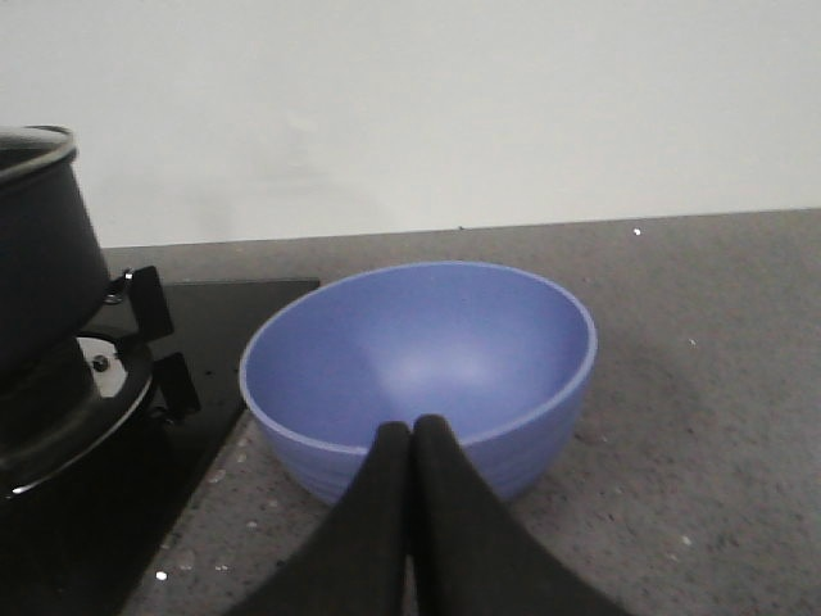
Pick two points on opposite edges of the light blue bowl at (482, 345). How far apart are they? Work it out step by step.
Physical size ≈ 13.3 cm
Edges: (240, 385), (588, 377)
Size in the image = sqrt((588 - 240)^2 + (385 - 377)^2) = 348 px
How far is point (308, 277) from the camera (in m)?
0.496
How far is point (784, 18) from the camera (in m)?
0.478
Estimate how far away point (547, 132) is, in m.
0.534
